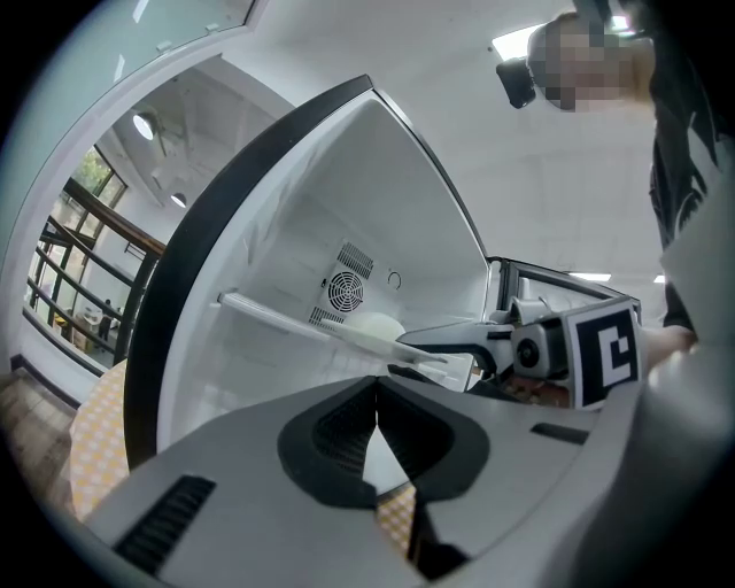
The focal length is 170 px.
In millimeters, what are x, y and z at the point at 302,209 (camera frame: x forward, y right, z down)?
(288, -124, -155)

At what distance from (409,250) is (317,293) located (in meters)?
0.21

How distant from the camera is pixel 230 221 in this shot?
6.8cm

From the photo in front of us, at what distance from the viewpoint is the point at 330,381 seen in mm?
333

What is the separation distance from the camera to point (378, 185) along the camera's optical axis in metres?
0.23

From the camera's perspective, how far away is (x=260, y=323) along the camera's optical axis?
0.25m

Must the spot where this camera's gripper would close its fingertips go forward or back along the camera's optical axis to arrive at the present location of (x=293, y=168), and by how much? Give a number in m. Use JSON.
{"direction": "back", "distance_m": 0.021}

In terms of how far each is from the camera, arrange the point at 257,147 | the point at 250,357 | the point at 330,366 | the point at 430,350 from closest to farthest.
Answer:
1. the point at 257,147
2. the point at 430,350
3. the point at 250,357
4. the point at 330,366

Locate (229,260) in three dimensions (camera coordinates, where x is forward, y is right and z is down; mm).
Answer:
(75, -74, -18)

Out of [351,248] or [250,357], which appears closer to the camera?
[250,357]

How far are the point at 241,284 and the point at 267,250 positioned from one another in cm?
6.7

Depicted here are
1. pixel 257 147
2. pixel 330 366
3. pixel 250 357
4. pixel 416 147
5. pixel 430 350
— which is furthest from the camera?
pixel 330 366

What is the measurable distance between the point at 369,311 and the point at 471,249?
0.819 feet

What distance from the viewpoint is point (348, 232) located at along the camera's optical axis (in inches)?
13.84

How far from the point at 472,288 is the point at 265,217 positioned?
0.37m

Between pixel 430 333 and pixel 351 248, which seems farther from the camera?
pixel 351 248

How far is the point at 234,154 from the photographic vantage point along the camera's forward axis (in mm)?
66

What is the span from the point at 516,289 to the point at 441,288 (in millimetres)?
161

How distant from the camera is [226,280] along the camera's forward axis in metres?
0.09

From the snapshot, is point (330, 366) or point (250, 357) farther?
point (330, 366)

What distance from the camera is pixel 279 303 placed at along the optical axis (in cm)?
27.0

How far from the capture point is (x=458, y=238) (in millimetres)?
283

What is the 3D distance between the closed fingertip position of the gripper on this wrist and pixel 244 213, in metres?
0.12

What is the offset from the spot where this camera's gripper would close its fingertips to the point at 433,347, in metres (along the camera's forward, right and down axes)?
(0.033, 0.047, -0.007)

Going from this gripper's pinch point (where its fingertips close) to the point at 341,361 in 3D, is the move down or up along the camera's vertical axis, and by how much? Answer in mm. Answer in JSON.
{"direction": "down", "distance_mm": 89}

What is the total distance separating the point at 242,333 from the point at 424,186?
1.147ft

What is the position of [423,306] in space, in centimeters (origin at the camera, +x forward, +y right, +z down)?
(41.1, 12.7, 2.9)
